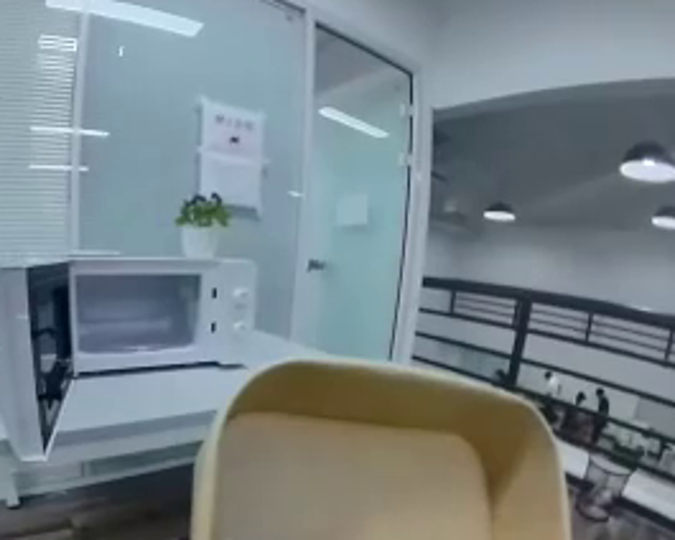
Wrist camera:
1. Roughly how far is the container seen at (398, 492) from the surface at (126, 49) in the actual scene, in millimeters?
~1779 mm
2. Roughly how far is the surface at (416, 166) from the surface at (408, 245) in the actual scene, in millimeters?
~522 mm
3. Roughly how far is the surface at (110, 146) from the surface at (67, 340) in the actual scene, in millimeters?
~1049 mm
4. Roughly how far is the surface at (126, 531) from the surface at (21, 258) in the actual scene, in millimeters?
~1116 mm
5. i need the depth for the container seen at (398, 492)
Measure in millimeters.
~155 mm
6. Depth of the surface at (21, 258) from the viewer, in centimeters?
~109.1 cm
